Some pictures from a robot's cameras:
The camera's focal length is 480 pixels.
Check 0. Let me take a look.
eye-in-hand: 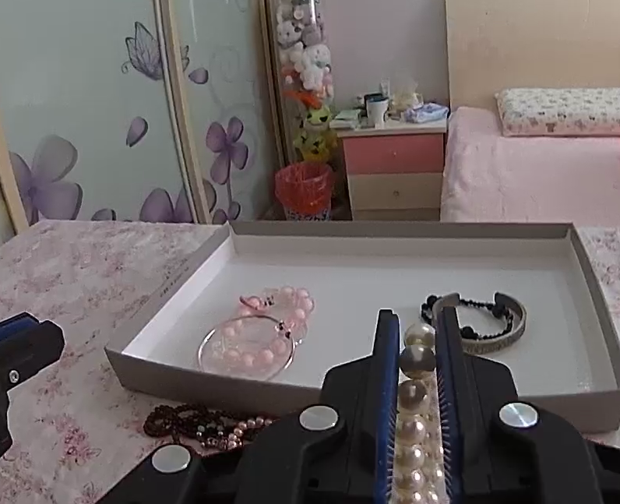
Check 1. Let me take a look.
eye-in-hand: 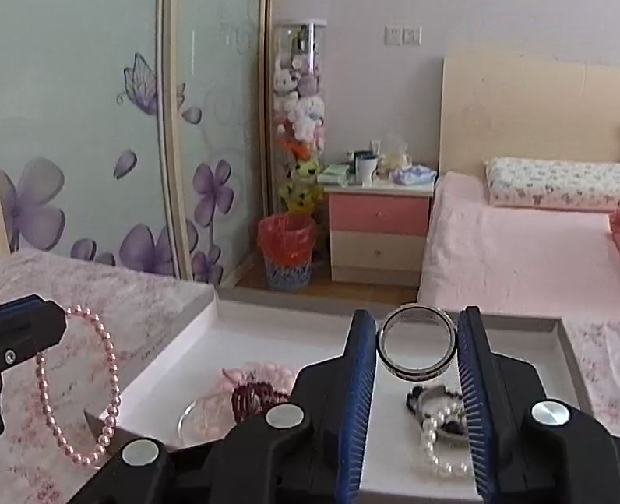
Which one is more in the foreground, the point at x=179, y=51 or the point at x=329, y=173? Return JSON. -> {"answer": "point at x=179, y=51"}
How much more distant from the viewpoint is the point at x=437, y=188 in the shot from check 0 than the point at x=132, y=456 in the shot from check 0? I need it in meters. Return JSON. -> {"answer_m": 1.72}
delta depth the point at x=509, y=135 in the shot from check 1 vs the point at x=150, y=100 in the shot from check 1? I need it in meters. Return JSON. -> {"answer_m": 0.47}
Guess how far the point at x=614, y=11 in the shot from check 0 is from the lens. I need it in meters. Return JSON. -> {"answer_m": 1.63}
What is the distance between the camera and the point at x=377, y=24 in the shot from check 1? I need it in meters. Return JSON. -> {"answer_m": 2.08}
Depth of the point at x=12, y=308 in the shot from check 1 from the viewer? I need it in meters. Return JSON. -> {"answer_m": 0.17}
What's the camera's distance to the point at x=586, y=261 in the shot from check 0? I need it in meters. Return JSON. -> {"answer_m": 0.32}
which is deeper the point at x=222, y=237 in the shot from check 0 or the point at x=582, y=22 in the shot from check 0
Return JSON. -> {"answer": "point at x=582, y=22 in the shot from check 0"}
